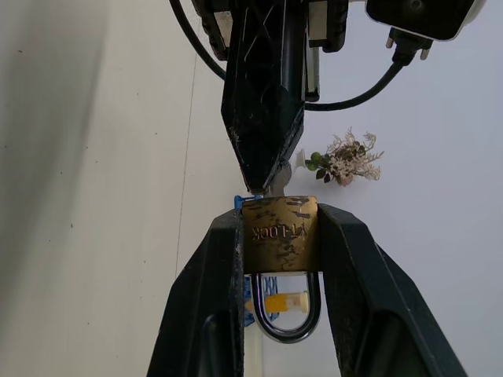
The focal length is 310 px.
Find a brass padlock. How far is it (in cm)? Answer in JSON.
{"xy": [279, 234], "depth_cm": 9.1}
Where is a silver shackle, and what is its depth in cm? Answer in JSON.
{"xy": [289, 336], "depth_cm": 9.7}
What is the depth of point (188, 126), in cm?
42.9
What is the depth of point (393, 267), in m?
0.07
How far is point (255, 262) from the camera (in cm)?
9.3
